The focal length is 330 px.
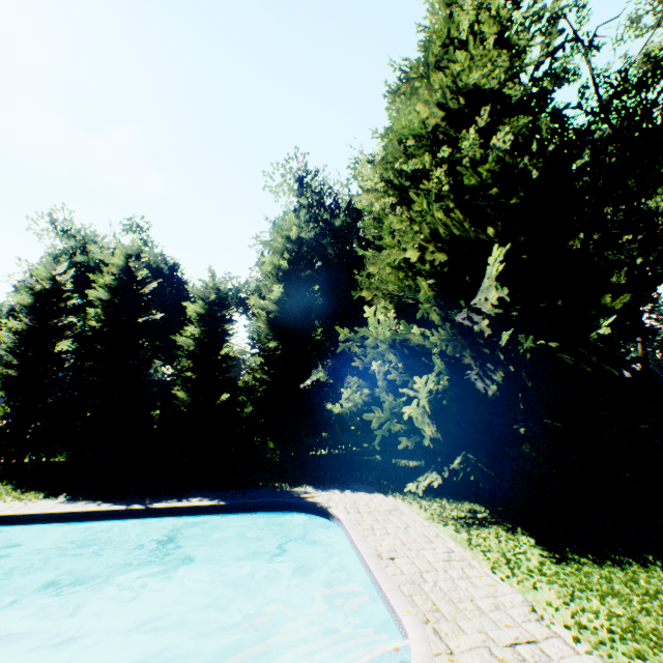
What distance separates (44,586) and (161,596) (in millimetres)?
4173

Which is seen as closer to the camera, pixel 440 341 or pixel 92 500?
pixel 440 341

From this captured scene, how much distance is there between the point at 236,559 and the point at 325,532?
11.4 ft

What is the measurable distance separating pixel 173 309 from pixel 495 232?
3963 centimetres

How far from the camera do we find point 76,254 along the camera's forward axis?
32.6 m

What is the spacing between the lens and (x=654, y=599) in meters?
6.46

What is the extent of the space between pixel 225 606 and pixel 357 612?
3.97m

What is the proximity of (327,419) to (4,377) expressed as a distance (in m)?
17.8

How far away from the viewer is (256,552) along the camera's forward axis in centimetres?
1223

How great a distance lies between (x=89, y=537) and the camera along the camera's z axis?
37.4 feet

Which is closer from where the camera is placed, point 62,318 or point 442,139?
point 442,139

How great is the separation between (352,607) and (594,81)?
17998 millimetres

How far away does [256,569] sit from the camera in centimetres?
1173

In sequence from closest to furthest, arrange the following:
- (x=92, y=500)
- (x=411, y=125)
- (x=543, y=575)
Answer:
(x=543, y=575), (x=92, y=500), (x=411, y=125)

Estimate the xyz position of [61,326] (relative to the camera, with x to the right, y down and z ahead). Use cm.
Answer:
(-1671, -29, 2053)

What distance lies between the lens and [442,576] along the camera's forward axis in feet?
24.0

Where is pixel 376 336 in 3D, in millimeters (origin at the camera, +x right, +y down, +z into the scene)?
(1795, 186, 13203)

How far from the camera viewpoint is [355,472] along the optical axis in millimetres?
17438

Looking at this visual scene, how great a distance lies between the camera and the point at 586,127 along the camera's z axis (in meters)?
12.1

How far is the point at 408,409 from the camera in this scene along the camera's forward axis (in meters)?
10.5

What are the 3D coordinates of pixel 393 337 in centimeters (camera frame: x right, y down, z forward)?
(245, 23, 1318)

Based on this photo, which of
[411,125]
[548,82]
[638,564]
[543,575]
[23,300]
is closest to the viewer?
[543,575]
